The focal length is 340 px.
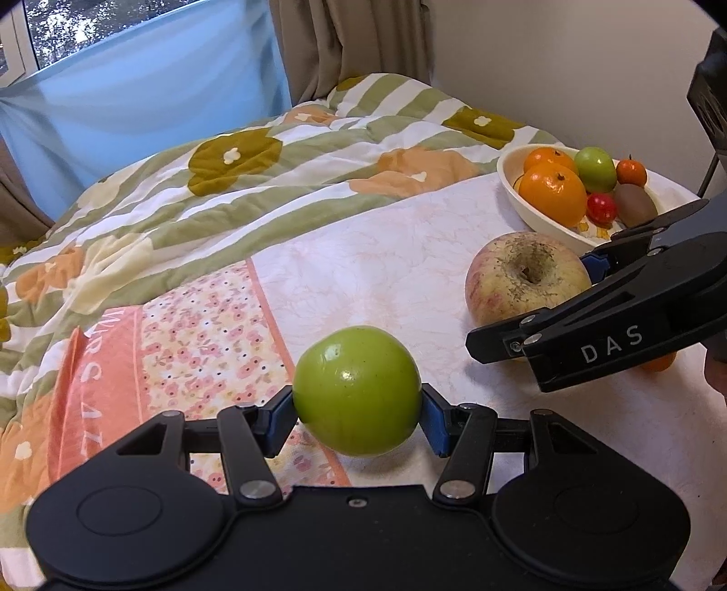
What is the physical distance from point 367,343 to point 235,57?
4.664ft

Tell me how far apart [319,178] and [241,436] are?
69.4 cm

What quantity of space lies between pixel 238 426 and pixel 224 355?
0.13m

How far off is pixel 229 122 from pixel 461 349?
1.38 metres

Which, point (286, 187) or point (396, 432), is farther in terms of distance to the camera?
point (286, 187)

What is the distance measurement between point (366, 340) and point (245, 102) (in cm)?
141.2

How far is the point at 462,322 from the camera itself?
0.702 ft

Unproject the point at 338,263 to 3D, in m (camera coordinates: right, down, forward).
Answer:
(-0.016, -0.040, 0.262)

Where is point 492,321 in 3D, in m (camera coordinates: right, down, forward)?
(0.068, 0.003, 0.163)

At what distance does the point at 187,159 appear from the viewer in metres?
0.79

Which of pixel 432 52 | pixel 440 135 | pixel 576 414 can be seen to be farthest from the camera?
pixel 432 52

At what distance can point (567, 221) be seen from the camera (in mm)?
231

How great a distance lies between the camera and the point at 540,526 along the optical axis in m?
0.04

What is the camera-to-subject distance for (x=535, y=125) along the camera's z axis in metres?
0.94

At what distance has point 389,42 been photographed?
41.34 inches

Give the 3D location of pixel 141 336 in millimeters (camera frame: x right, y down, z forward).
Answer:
(-174, 17, 233)

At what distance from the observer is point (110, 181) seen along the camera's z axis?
81.6 cm

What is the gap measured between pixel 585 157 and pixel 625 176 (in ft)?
0.16

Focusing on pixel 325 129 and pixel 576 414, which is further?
pixel 325 129

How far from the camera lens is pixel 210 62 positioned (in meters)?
0.94

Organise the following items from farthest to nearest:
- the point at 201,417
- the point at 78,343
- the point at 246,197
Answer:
the point at 246,197 > the point at 78,343 > the point at 201,417

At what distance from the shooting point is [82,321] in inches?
20.66

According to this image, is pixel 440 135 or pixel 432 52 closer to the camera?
pixel 440 135
